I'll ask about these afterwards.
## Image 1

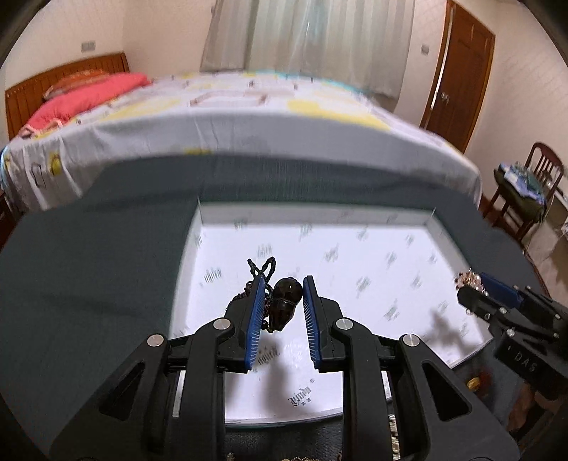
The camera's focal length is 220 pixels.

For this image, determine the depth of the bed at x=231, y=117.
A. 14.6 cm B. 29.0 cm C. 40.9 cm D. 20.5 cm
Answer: C.
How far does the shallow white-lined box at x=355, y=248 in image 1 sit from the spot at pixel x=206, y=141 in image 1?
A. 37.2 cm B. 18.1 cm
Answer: A.
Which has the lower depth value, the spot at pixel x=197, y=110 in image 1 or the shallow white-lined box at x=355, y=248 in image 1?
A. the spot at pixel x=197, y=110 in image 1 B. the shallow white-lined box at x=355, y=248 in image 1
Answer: B.
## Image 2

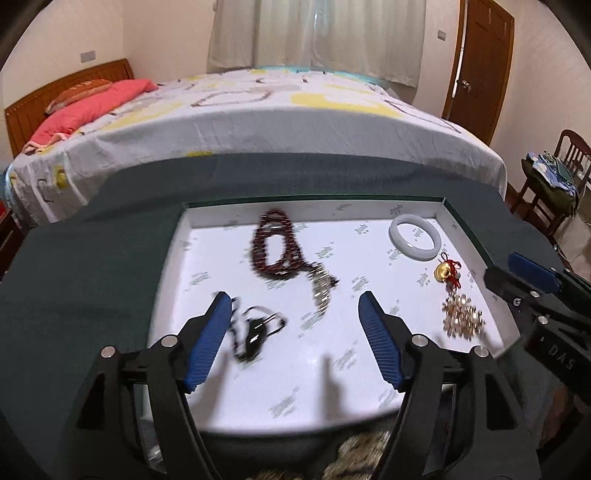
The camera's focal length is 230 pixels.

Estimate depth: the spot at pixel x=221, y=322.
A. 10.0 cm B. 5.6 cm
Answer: A.
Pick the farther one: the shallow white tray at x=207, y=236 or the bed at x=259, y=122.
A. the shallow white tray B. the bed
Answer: B.
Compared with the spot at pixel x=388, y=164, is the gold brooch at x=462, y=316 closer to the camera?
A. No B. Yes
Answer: B.
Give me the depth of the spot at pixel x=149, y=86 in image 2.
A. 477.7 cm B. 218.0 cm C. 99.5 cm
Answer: C.
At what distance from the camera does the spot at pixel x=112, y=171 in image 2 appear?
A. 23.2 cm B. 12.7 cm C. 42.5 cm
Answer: C.
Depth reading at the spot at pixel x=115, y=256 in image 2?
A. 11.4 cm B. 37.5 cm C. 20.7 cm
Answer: C.
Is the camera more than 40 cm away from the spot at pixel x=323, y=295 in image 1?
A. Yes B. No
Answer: B.
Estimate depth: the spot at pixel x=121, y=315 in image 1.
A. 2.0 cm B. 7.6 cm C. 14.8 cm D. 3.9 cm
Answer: C.
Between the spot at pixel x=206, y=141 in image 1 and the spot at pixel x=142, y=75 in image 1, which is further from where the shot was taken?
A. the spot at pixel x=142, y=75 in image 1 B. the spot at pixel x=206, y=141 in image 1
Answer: A.
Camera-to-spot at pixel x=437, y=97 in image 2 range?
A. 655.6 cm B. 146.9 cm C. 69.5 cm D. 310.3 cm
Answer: B.
